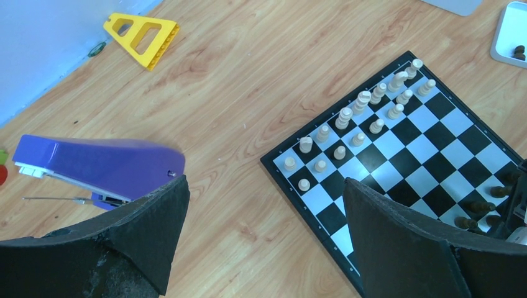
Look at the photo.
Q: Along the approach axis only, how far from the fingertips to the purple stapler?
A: 8.8 centimetres
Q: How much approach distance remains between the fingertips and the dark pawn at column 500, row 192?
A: 9.3 centimetres
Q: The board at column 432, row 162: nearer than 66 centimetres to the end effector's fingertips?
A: yes
